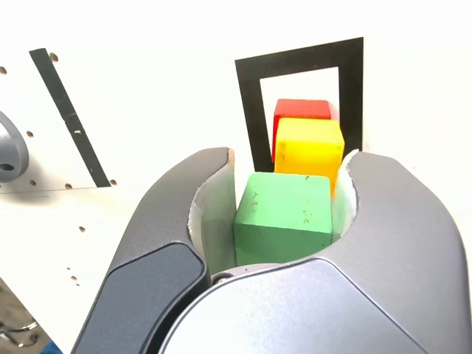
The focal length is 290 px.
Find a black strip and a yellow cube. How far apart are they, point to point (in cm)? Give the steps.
Black strip: pixel (46, 69), depth ≈ 27.2 cm
Yellow cube: pixel (308, 144), depth ≈ 17.1 cm
Gap across the image ≈ 23.8 cm
Depth gap = 27.2 − 17.1 = 10.1 cm
Distance = √(gap across the image² + depth gap²) = √(23.8² + 10.1²) = 25.9 cm
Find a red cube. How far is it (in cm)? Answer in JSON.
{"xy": [289, 108], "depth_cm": 21.5}
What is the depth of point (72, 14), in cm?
24.1
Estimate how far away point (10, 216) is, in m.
0.40
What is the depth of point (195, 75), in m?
0.25
